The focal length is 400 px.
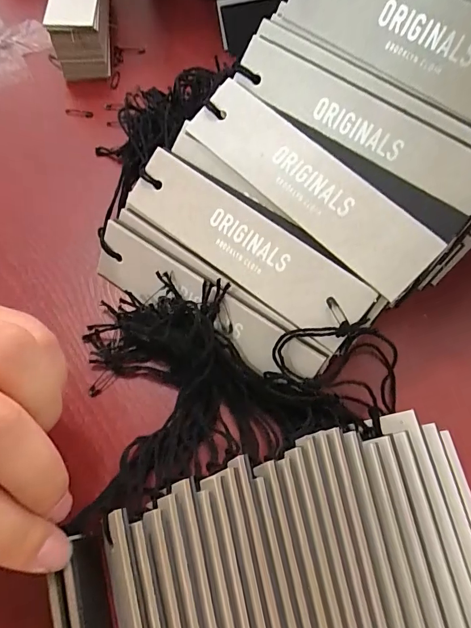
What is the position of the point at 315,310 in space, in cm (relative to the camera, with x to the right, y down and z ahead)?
(3.5, -0.2, 17.6)

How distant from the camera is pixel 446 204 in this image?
0.167 metres

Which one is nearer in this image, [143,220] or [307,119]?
[307,119]

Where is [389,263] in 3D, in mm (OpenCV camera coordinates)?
(64, -21, 168)

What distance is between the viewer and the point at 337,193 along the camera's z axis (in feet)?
0.574

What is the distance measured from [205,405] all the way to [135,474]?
0.041 metres

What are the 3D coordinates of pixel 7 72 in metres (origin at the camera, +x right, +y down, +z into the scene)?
(-0.167, -0.177, 0.297)

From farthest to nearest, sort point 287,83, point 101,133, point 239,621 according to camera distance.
1. point 101,133
2. point 287,83
3. point 239,621

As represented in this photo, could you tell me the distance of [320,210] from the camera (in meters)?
0.177

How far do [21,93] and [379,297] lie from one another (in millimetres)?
289

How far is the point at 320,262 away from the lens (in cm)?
17.6

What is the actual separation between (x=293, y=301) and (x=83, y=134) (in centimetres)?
21.2

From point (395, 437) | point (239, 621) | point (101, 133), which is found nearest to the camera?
point (239, 621)

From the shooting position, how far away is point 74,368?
19.4 cm

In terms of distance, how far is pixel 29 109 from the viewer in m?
0.287

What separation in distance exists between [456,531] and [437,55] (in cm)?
18.8

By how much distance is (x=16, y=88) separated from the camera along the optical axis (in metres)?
0.291

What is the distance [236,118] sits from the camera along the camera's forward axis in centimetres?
19.0

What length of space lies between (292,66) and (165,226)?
93 mm

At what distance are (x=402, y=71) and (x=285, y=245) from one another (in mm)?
87

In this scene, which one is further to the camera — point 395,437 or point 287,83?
point 287,83

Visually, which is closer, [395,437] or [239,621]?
[239,621]

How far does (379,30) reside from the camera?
170mm
